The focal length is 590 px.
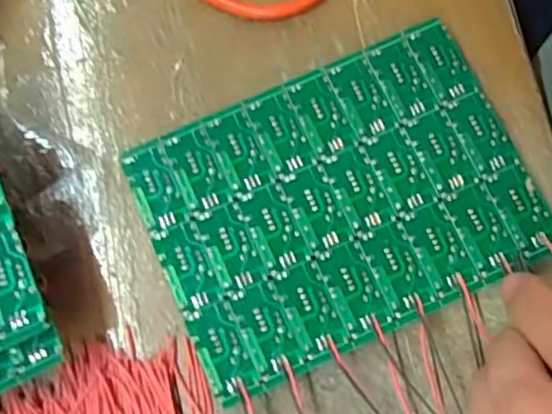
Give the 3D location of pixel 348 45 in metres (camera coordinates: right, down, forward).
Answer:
(0.035, -0.077, 0.278)

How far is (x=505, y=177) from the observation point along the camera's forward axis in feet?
0.804

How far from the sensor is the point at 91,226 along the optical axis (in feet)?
0.879

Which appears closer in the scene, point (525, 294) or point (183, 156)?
point (525, 294)

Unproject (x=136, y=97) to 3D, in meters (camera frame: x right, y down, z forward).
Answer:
(-0.065, -0.051, 0.279)

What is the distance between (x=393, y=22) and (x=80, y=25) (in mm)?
150

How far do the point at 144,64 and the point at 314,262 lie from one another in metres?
0.124

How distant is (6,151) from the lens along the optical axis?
0.278 metres

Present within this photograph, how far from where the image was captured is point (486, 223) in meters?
0.242

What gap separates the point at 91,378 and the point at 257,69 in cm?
15.2

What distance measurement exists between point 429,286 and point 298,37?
0.429 ft

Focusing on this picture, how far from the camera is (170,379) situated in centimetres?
25.0

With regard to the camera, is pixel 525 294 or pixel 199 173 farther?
pixel 199 173

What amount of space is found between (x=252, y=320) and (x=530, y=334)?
0.106 m

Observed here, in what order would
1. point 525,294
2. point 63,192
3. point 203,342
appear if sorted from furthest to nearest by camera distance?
1. point 63,192
2. point 203,342
3. point 525,294

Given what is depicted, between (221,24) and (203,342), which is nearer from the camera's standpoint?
(203,342)

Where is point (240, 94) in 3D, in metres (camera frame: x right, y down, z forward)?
(-0.016, -0.052, 0.276)

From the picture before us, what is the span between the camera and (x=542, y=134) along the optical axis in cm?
26.0

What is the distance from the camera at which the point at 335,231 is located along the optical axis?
247 millimetres

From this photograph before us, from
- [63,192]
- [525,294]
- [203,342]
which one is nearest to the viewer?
[525,294]

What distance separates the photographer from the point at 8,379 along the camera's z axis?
0.763 feet

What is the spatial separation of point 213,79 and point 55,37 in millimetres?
79

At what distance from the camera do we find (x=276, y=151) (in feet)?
0.840
